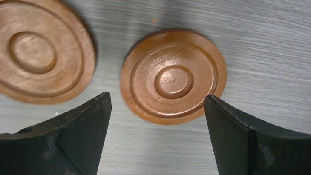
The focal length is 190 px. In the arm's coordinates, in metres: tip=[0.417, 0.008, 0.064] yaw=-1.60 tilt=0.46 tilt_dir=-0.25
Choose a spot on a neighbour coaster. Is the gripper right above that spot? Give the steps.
Neighbour coaster: at (31, 42)
Where the gripper would land: (153, 76)
Offset right in the image ~ -0.109 m
Offset up in the image ~ 0.036 m
Image right, in the arm's axes = (cos(yaw), sin(yaw)) = (cos(-1.60), sin(-1.60)) = (-0.029, -1.000)
Image up, in the arm's axes = (-sin(yaw), cos(yaw)) = (1.000, -0.029)
Move = offset right * image right + offset up * image up = -0.109 * (-0.029, -1.000) + 0.036 * (1.000, -0.029) = (0.039, 0.108) m
Goal = tip + move = (0.417, 0.008) + (0.039, 0.108) = (0.456, 0.116) m
Length of the move = sqrt(0.039**2 + 0.108**2) = 0.115 m
Lined up (within 0.02 m)? 0.115 >= 0.02, so no
